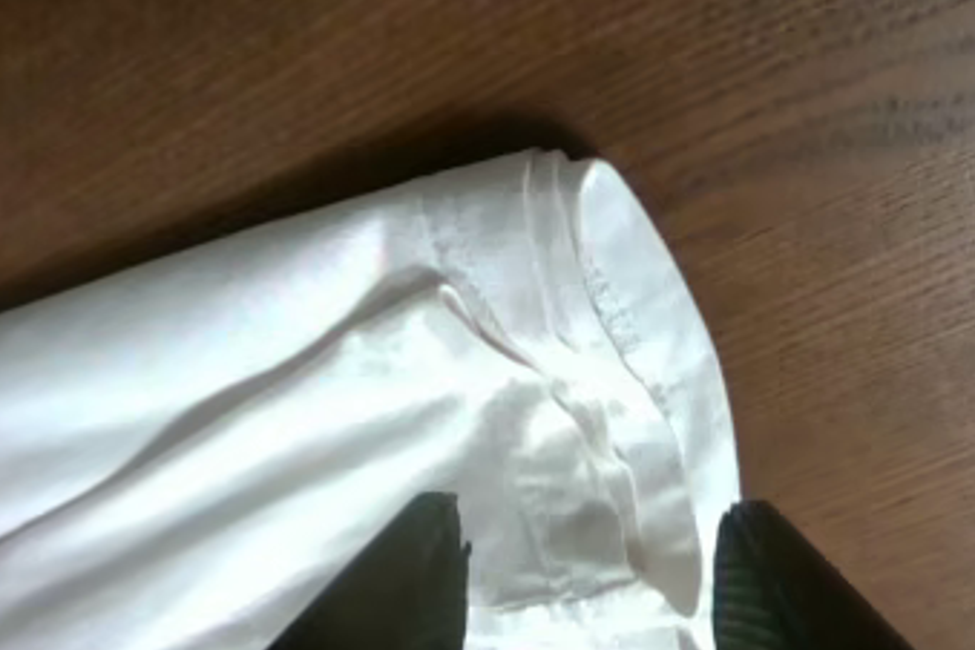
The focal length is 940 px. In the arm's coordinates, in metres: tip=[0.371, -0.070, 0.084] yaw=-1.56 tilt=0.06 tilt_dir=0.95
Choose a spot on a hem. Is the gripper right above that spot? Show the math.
Hem: at (625, 349)
Spot straight below the gripper: (610, 216)
Gap right in the image: about 0.003 m
Gap up in the image: about -0.026 m
Image right, in the arm's axes = (cos(yaw), sin(yaw)) = (cos(-1.56), sin(-1.56)) = (0.011, -1.000)
Image up, in the arm's axes = (-sin(yaw), cos(yaw)) = (1.000, 0.011)
Move = gap right * image right + gap up * image up = 0.003 * (0.011, -1.000) + (-0.026) * (1.000, 0.011) = (-0.026, -0.003) m
Goal = tip + move = (0.371, -0.070) + (-0.026, -0.003) = (0.345, -0.073) m
Length of the move = sqrt((-0.026)^2 + (-0.003)^2) = 0.026 m
Lined up (within 0.02 m)? 0.026 >= 0.02, so no
